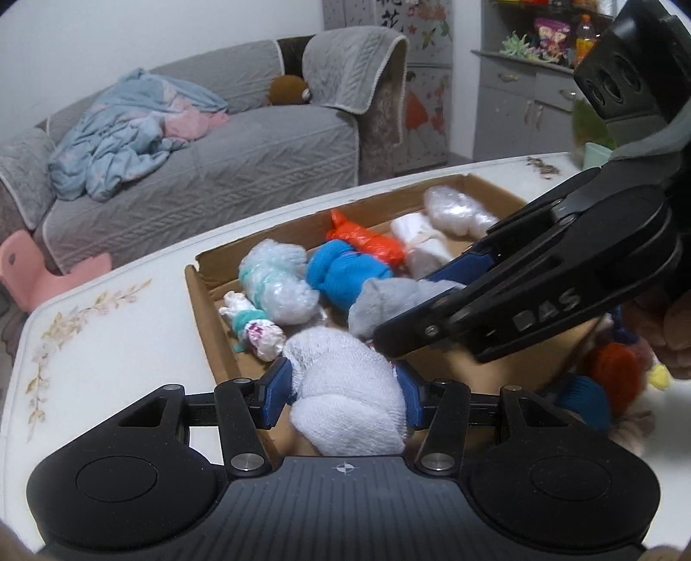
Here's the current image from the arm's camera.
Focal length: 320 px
Prompt: Find how much deeper the cardboard box located at (202,302) is than point (467,270) in this image.
a: 3.7 cm
b: 2.6 cm
Response: a

Prompt: Which is further into the scene, point (384,260) or the white rolled sock located at (348,390)?
a: the white rolled sock located at (348,390)
b: point (384,260)
Response: b

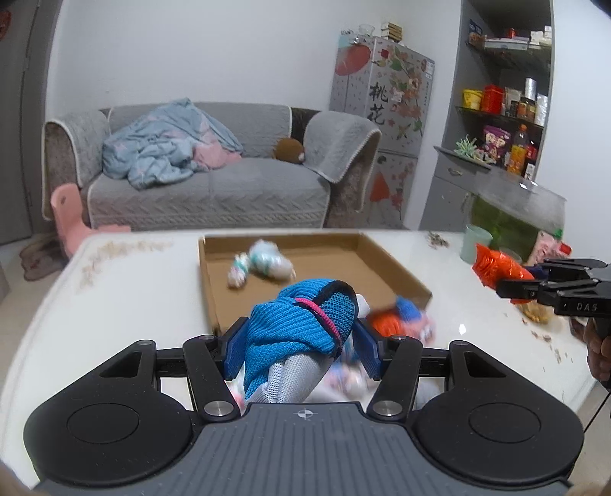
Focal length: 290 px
Prompt: Find how much deeper point (309,246) is than point (506,266) in this image.
a: 21.2 cm
b: 13.6 cm
c: 32.9 cm
d: 8.8 cm
Response: c

Prompt: Which is further into the scene, point (380,255) or point (456,247)?
a: point (456,247)
b: point (380,255)
Response: a

